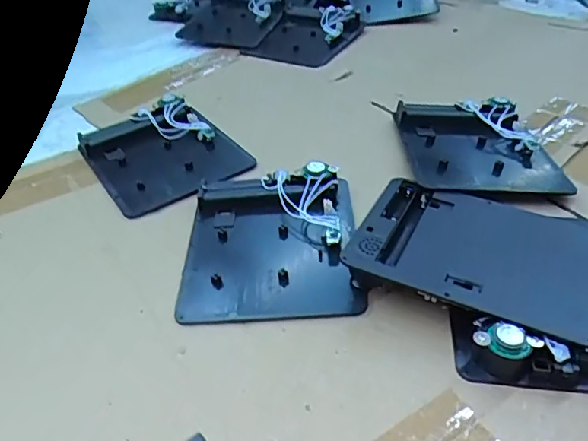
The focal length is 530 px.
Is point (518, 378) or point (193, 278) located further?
point (193, 278)

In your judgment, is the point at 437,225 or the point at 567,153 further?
the point at 567,153

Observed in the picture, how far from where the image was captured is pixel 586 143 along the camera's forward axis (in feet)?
1.468

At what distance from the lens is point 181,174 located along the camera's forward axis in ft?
1.397

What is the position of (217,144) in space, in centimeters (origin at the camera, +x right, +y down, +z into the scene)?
(-6.7, -6.6, 46.2)

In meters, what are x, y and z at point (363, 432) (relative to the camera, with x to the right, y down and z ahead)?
(0.032, 0.098, 0.247)

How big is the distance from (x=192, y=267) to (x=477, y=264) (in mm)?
173

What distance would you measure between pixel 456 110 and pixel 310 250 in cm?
20.2

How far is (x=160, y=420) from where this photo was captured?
0.256 m

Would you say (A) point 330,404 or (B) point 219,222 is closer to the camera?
(A) point 330,404

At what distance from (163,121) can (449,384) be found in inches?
13.12

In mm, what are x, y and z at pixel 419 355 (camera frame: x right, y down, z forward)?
(66, 71, 279)

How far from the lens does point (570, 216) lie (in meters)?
0.361

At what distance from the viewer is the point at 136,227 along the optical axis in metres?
0.377

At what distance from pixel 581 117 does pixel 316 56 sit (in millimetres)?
295

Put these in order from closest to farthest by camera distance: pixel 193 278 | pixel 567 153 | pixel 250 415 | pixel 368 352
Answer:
pixel 250 415
pixel 368 352
pixel 193 278
pixel 567 153

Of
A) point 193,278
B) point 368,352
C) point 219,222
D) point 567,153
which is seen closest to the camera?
point 368,352

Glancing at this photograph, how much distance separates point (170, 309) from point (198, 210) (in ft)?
0.299

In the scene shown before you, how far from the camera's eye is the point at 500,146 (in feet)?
1.399

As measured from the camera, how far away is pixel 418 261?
11.80 inches

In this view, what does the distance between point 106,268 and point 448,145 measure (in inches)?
11.13

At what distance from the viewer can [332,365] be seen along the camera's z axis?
0.278m

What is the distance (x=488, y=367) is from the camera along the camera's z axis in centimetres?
26.7
